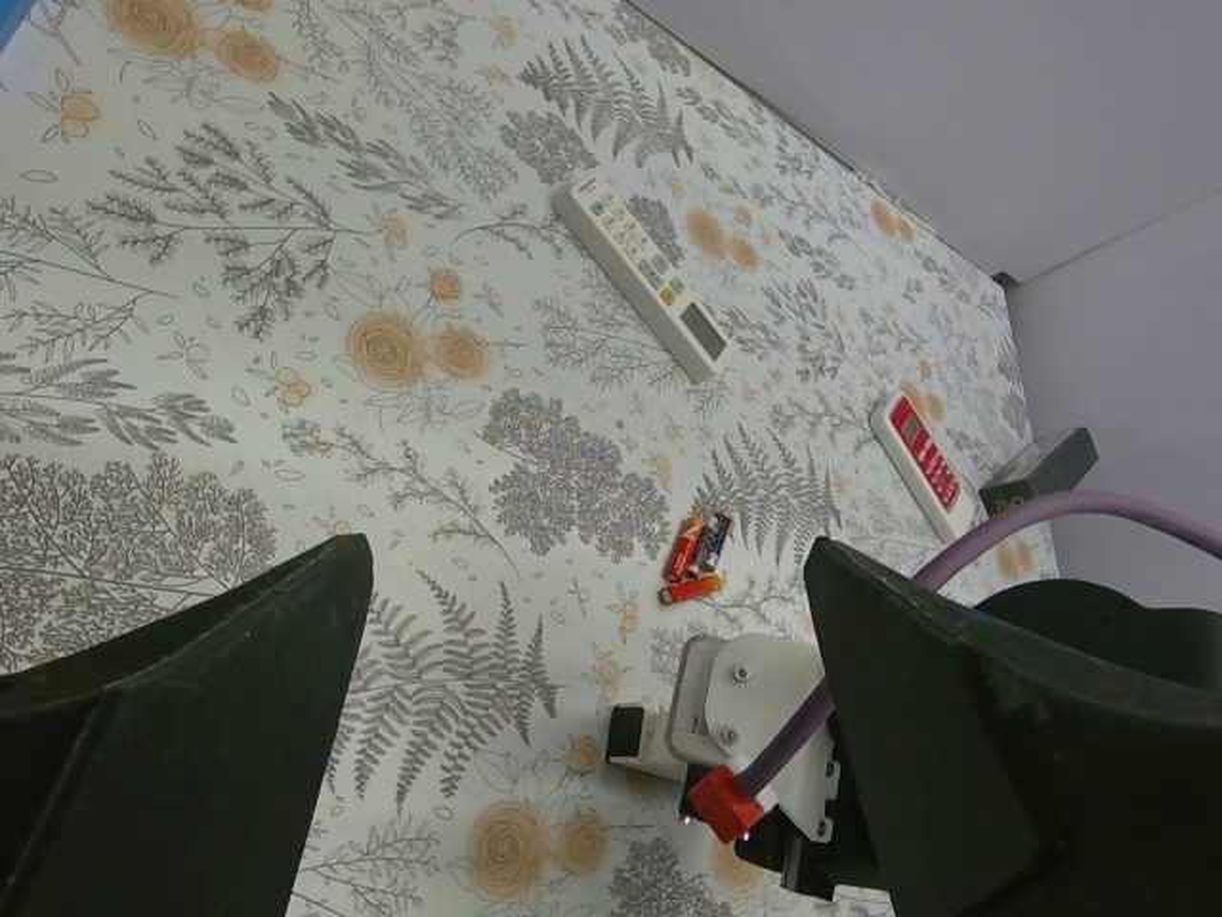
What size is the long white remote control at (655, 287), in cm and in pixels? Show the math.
Actual size ≈ 14.6 cm
Endpoints: (573, 184), (720, 368)
Size in the image = √((720 - 573)² + (368 - 184)²) = 236 px
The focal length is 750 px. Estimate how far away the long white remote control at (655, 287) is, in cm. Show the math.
Distance from the camera = focal length × actual size / size in the image = 750 × 14.6 / 236 = 46.4 cm
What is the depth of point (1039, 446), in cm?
77.4
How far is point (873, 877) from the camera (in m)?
0.26
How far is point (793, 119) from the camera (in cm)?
71.5
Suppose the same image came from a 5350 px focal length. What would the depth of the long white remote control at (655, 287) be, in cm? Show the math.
Distance from the camera = focal length × actual size / size in the image = 5350 × 14.6 / 236 = 331.0 cm
